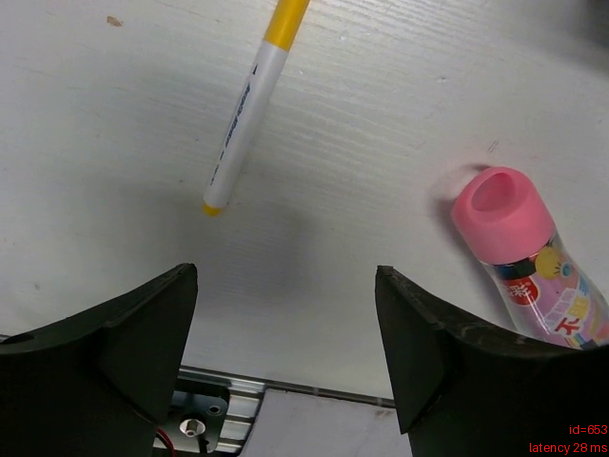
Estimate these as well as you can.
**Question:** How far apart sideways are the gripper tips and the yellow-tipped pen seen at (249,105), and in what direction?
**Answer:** 0.8 inches to the left

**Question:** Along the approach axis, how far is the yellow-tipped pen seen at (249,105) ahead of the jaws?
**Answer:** 3.4 inches

